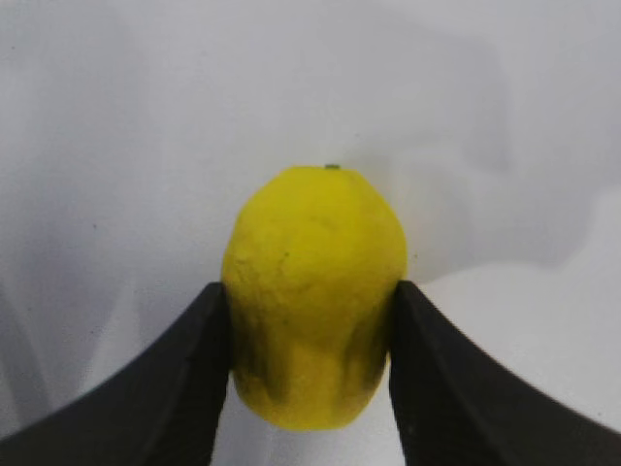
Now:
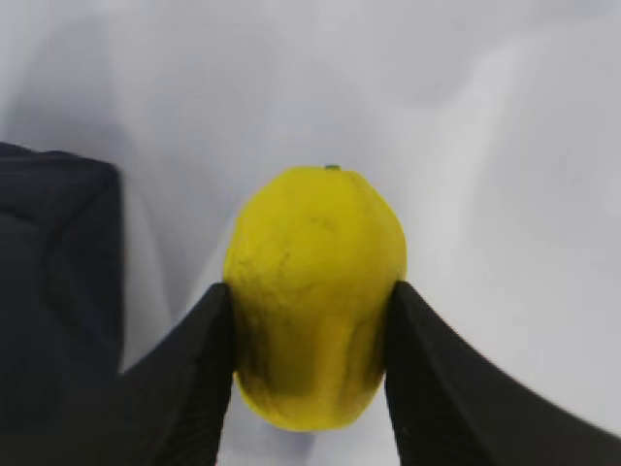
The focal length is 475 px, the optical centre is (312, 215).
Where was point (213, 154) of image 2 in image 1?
[78, 224]
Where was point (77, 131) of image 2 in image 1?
out of view
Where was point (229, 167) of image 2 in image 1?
[102, 241]
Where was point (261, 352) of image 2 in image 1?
moved
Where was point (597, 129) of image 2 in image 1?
out of view
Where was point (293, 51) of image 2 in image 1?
[172, 60]
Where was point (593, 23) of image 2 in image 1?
out of view
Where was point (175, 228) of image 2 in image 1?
[38, 336]
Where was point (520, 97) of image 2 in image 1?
[529, 94]
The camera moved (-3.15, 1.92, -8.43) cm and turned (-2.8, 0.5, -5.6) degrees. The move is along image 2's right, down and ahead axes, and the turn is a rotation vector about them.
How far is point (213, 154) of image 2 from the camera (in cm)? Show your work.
Match in image 1: (78, 224)
Lens distortion: small
Without the rotation = (78, 224) rotated by (2.8, -0.5, 5.6) degrees = (74, 178)
Disparity in x = 74 - 213 = -139 px
Pixels from centre = 74 - 312 = -238 px
Depth = (focal length * move right - pixels from centre * move ahead) / disparity = (475 * (-3.15) - (-238) * (-8.43)) / (-139) = (-1496.25 - 2006.34) / (-139) = -3502.59 / (-139) = 25.2 cm
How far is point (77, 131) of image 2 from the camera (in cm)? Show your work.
Match in image 1: out of view, so can't triangulate
Depth ≈ 27.4 cm
